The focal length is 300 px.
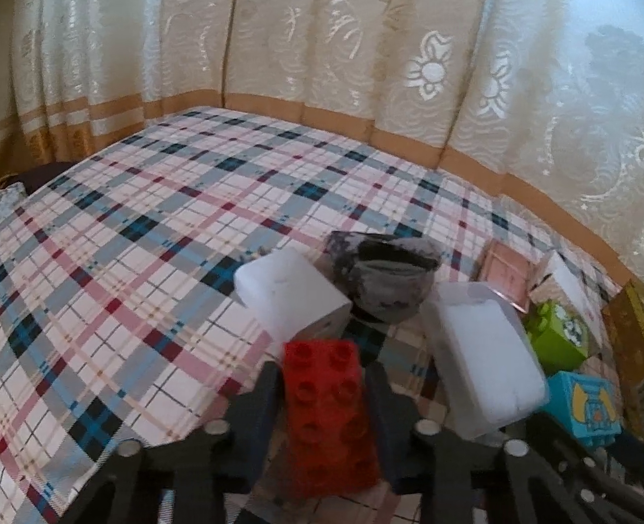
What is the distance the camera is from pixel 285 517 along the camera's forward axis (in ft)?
0.264

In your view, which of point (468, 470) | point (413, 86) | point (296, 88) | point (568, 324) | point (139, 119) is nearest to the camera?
point (468, 470)

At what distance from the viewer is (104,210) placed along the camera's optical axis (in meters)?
0.190

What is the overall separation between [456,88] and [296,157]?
7.48 inches

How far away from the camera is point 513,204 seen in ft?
1.052

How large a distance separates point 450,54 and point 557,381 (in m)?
0.304

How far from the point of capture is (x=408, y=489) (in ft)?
0.192

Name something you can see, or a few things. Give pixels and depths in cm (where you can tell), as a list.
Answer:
- red studded brick [331, 412]: 9.6 cm
- grey rag [385, 274]: 14.3 cm
- white block [291, 294]: 13.5 cm
- blue brick [586, 407]

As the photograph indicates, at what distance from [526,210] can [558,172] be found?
0.070m

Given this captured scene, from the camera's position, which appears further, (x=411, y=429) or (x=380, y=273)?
(x=380, y=273)

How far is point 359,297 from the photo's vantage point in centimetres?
15.0

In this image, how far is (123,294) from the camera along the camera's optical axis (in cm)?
14.1

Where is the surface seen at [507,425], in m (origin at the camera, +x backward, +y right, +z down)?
(-0.120, 0.100, 0.084)

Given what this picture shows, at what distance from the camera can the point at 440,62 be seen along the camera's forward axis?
0.813ft

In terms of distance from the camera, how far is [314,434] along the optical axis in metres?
0.091

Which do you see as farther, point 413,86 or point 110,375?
point 413,86

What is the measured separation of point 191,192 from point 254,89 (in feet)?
0.771

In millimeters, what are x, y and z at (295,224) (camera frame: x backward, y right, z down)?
(-206, -18, -26)
